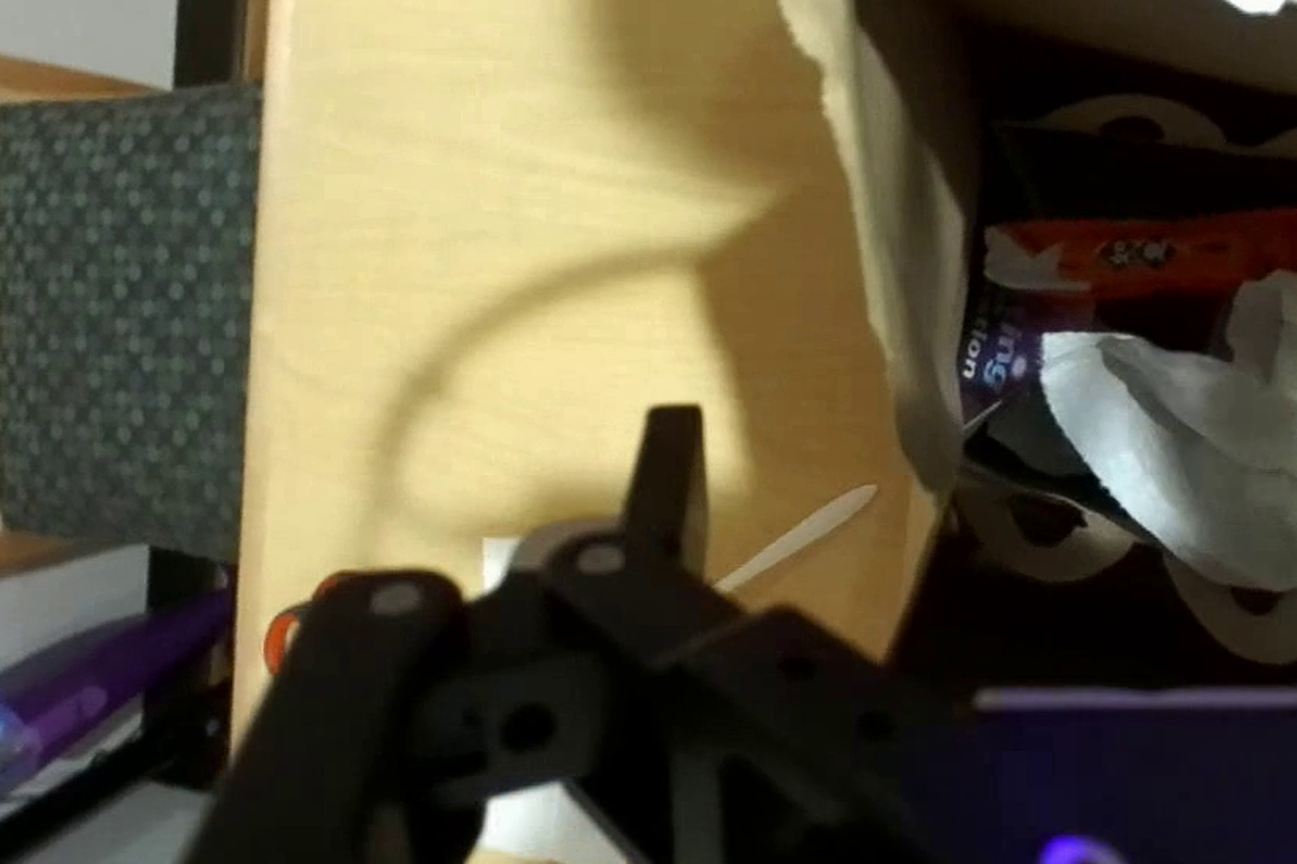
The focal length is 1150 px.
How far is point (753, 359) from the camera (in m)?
0.552
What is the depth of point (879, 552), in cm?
54.3
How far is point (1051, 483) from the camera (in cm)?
33.0
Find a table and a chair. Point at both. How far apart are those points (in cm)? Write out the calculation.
Table: pixel (424, 87), depth ≈ 57.9 cm
Chair: pixel (121, 320), depth ≈ 96.2 cm
Offset across the image ≈ 39.7 cm
Depth offset = 96.2 - 57.9 = 38.3 cm
Straight-line distance = √(offset across the image² + depth offset²) = √(39.7² + 38.3²) = 55.2 cm
